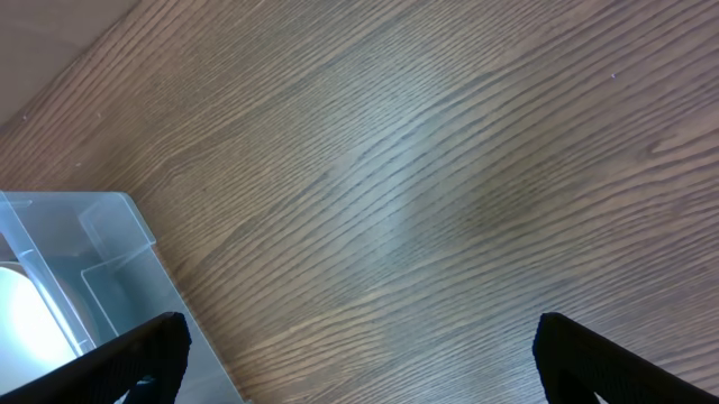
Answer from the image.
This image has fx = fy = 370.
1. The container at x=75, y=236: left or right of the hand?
left
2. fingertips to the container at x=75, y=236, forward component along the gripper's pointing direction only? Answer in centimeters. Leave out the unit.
22.3
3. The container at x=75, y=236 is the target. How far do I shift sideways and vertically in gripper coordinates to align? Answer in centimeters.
left by 26.7 and down by 10.1
